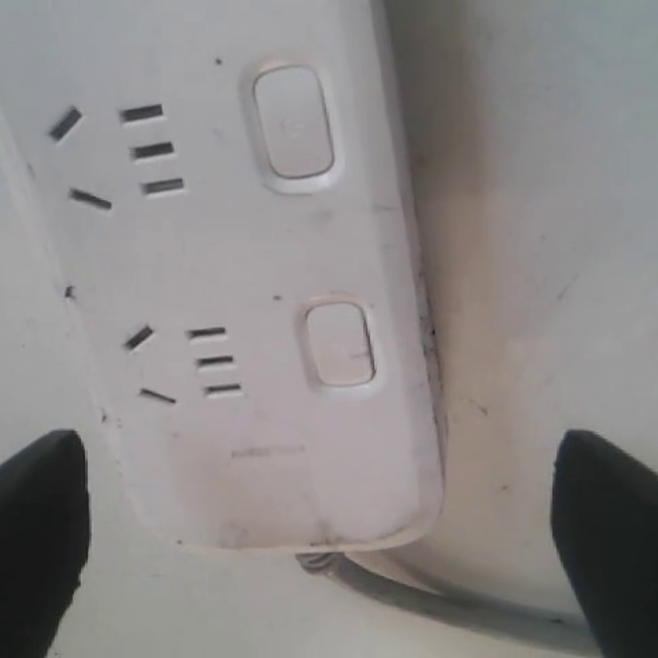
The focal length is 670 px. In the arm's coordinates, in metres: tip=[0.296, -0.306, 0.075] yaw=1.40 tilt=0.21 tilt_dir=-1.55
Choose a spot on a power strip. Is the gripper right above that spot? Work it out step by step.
Power strip: at (210, 144)
Going straight down, the gripper lands at: (337, 428)
Gap right in the picture ≈ -0.023 m
Gap up in the picture ≈ 0.055 m
Picture right, in the arm's axes = (cos(yaw), sin(yaw)) = (cos(1.40), sin(1.40)) = (0.170, 0.985)
Picture up, in the arm's axes = (-sin(yaw), cos(yaw)) = (-0.985, 0.170)
Move = gap right · picture right + gap up · picture up = -0.023 · (0.170, 0.985) + 0.055 · (-0.985, 0.170) = (-0.058, -0.013) m
Target = tip + move = (0.296, -0.306) + (-0.058, -0.013) = (0.238, -0.319) m
Length of the move = √((-0.058)² + (-0.013)²) = 0.059 m
Lined up (within 0.02 m)? 0.059 ≥ 0.02, so no
